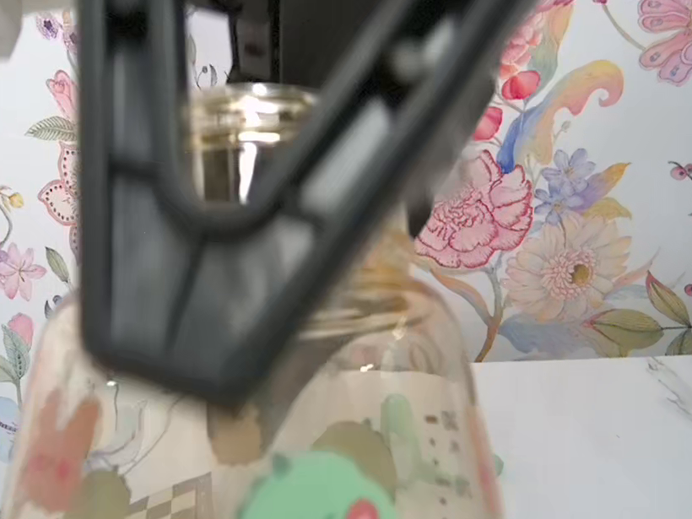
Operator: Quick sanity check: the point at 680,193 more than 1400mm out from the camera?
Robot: No
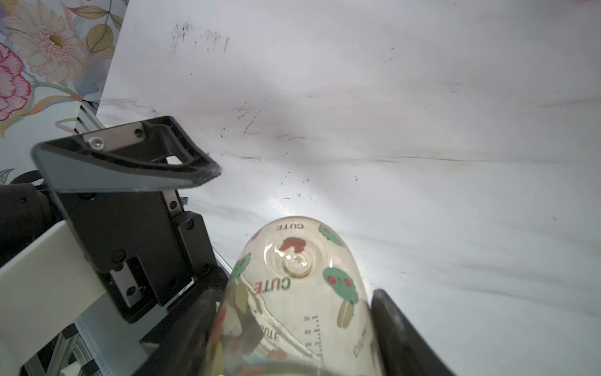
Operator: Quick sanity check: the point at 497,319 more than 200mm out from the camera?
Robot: Yes
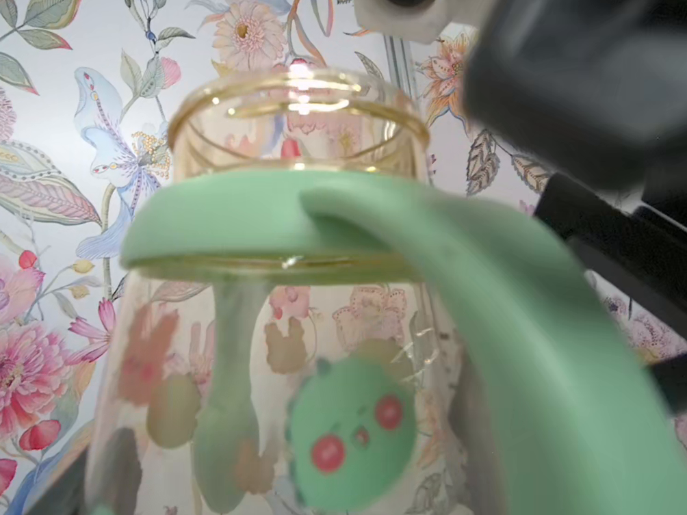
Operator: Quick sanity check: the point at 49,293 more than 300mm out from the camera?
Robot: Yes
